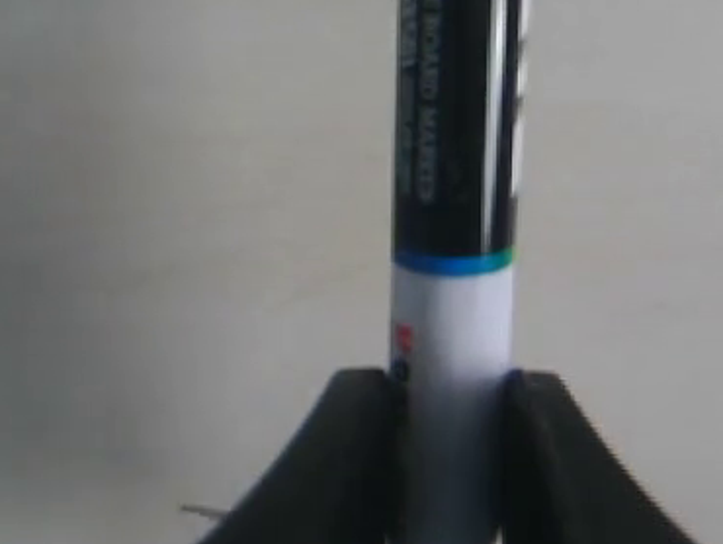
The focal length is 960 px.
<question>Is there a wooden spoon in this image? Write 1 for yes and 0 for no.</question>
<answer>0</answer>
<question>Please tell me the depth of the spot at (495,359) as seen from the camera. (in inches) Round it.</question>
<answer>4 inches</answer>
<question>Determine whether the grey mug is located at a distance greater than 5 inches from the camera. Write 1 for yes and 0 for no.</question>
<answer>no grey mug visible</answer>
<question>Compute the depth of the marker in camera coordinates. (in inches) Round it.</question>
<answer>4 inches</answer>
